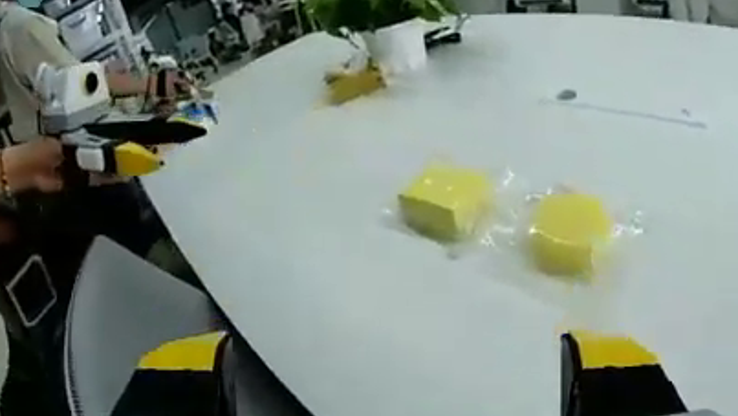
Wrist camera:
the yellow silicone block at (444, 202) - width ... 9.7 cm
